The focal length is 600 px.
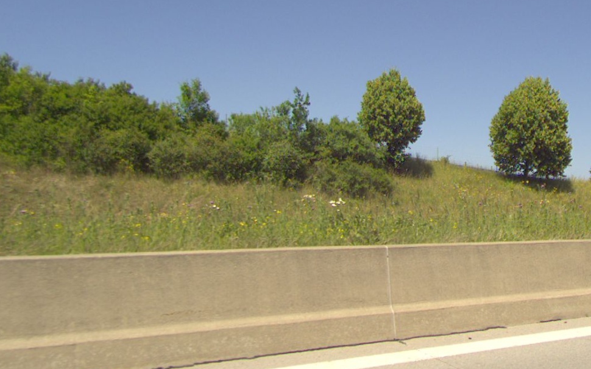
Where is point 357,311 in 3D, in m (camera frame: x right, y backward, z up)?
(0.63, -5.96, -1.22)

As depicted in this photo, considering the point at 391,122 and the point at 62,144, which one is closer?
the point at 62,144

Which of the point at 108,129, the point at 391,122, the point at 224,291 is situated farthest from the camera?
the point at 391,122

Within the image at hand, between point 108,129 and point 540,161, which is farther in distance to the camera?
point 540,161

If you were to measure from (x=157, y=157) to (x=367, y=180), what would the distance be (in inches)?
470

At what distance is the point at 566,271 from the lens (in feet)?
23.3

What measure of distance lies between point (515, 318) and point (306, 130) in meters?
31.1

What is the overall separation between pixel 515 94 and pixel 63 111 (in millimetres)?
29399

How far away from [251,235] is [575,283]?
406cm

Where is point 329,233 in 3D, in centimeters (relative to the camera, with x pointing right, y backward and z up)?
(38, -658, -51)

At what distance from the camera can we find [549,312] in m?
6.80

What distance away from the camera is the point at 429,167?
42.2 meters

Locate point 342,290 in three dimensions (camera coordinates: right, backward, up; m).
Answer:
(0.48, -5.94, -1.01)

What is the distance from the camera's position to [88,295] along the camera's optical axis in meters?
5.18

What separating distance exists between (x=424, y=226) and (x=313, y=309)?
2.68 meters

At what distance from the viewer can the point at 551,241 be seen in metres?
7.06

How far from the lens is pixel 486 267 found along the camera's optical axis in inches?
260

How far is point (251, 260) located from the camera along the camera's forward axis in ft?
18.7

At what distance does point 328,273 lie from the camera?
5.95 m

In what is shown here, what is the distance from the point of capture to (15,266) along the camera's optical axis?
16.6 feet

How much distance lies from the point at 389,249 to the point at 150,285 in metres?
2.34

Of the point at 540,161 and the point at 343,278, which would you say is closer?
the point at 343,278

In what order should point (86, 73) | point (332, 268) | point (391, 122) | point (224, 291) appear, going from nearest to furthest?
point (224, 291), point (332, 268), point (86, 73), point (391, 122)
